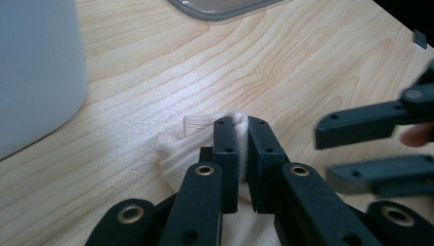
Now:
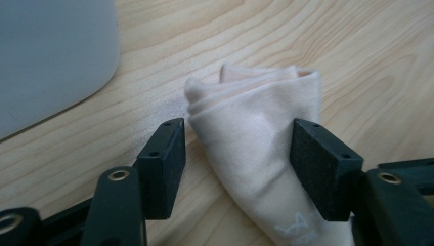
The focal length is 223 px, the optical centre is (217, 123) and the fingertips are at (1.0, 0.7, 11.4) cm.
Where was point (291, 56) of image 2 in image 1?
[254, 81]
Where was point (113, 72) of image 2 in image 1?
[80, 104]
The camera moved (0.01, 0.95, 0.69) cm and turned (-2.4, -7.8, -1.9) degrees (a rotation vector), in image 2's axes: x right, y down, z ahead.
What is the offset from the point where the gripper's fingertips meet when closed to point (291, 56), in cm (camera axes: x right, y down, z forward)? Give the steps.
Match in image 1: (254, 81)
Lens distortion: small
Without the rotation = (254, 81) rotated by (2.4, 7.8, 1.9) degrees = (288, 71)
Disparity in y = 71 - 56 = 15 px
Pixels from centre = 71 - 123 = -52 px
Depth = (focal length * move down - pixels from centre * move ahead) / disparity = (223 * 0.95 - (-52) * 0.69) / 15 = (211.85 - (-35.88)) / 15 = 247.73 / 15 = 16.5 cm
Right of the camera = (x - centre x) * depth / focal length = (291 - 217) * 16.5 / 223 = 5.5 cm
Down from the camera = (y - centre y) * depth / focal length = (56 - 123) * 16.5 / 223 = -5.0 cm
From the fingertips = (right, down, depth) - fingertips = (5.5, -5.0, 16.5) - (1.0, 0.7, 11.4) = (4.5, -5.7, 5.1) cm
Between the fingers? no
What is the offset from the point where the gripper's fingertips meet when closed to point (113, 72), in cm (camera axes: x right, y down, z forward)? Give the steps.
Match in image 1: (80, 104)
Lens distortion: small
Without the rotation = (80, 104) rotated by (2.4, 7.8, 1.9) degrees = (119, 92)
Disparity in y = 92 - 72 = 20 px
Pixels from centre = 92 - 123 = -31 px
Depth = (focal length * move down - pixels from centre * move ahead) / disparity = (223 * 0.95 - (-31) * 0.69) / 20 = (211.85 - (-21.39)) / 20 = 233.24 / 20 = 11.7 cm
Right of the camera = (x - centre x) * depth / focal length = (113 - 217) * 11.7 / 223 = -5.5 cm
Down from the camera = (y - centre y) * depth / focal length = (72 - 123) * 11.7 / 223 = -2.7 cm
From the fingertips = (right, down, depth) - fingertips = (-5.5, -2.7, 11.7) - (1.0, 0.7, 11.4) = (-6.5, -3.4, 0.3) cm
Between the fingers? no
